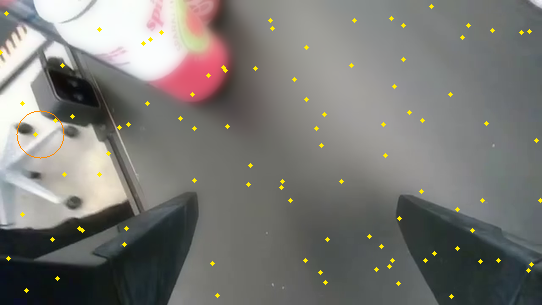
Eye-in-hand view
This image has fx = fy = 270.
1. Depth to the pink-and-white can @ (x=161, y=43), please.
171 millimeters
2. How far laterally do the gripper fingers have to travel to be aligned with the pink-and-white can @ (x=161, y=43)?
80 millimeters left
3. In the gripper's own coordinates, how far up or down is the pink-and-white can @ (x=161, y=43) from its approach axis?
61 millimeters up
